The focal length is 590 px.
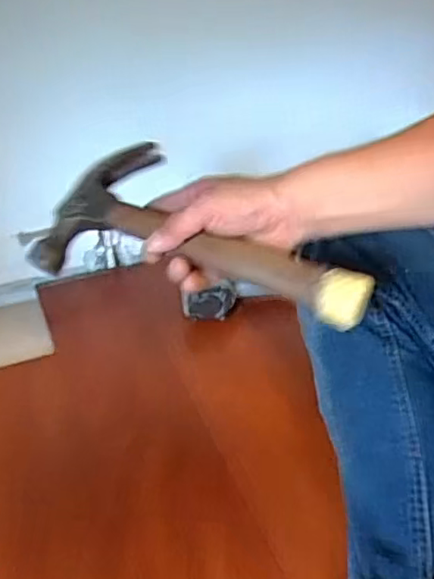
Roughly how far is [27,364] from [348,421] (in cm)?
39.6

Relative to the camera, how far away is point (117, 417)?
26.08 inches

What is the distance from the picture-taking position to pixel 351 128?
1062 millimetres

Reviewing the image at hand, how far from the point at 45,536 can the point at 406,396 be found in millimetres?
346

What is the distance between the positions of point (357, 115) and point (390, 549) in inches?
30.90

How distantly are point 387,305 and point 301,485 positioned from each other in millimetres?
211

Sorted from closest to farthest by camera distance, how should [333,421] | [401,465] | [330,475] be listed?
[401,465] → [333,421] → [330,475]

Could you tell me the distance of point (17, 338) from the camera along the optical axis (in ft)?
2.535

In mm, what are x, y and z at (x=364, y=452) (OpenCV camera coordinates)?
(125, 137, 521)

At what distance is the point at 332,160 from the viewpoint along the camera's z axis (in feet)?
1.558

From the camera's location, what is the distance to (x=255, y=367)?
0.736 meters

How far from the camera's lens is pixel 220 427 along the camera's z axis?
66.3 cm

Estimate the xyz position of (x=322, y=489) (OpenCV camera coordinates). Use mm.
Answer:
(105, 199, 614)

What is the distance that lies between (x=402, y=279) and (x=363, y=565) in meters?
0.240

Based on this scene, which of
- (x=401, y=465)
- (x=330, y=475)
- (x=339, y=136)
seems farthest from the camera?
(x=339, y=136)

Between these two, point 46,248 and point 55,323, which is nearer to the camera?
point 46,248

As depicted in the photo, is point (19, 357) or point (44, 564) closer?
point (44, 564)

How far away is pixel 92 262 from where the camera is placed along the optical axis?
865mm

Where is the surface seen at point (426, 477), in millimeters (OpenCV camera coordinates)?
(164, 147, 485)

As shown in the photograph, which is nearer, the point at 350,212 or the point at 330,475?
the point at 350,212

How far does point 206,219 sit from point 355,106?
0.684 meters

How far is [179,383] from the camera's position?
27.69 inches

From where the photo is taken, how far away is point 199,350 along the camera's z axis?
0.744 metres
